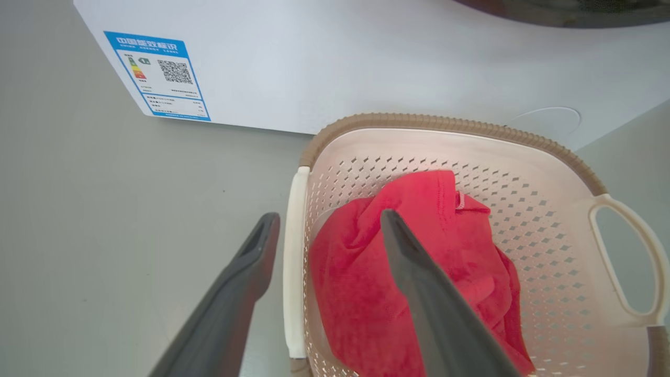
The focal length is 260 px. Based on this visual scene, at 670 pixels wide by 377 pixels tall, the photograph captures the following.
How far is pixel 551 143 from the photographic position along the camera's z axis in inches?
9.14

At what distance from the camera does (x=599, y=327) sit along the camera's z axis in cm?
20.8

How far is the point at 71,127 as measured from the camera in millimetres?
318

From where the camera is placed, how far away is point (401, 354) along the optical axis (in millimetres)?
202

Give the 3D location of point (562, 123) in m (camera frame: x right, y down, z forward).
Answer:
(0.269, -0.066, 0.287)

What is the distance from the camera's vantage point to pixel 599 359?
0.649 ft

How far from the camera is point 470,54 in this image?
21.2cm

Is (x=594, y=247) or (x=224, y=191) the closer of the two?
(x=594, y=247)

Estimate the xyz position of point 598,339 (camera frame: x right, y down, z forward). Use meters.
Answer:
(0.233, 0.139, 0.206)

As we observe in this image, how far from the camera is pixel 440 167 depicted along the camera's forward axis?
268 mm

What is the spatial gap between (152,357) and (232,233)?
0.444 ft

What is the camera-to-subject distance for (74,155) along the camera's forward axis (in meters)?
0.30

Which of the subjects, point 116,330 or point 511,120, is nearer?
point 116,330

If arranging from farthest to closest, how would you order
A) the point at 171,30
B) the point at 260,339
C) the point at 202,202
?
the point at 202,202, the point at 260,339, the point at 171,30

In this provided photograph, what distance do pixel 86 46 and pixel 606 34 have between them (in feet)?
2.08

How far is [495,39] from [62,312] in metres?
0.47

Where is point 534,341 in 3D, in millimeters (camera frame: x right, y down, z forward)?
(212, 169, 254)

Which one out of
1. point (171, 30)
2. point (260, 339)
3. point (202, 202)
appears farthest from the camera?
point (202, 202)

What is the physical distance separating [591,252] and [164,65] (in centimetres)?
44.4

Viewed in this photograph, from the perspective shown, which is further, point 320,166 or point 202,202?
point 202,202

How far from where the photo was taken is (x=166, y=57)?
9.22 inches

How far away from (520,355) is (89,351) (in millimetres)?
411

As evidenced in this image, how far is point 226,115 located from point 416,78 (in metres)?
0.22
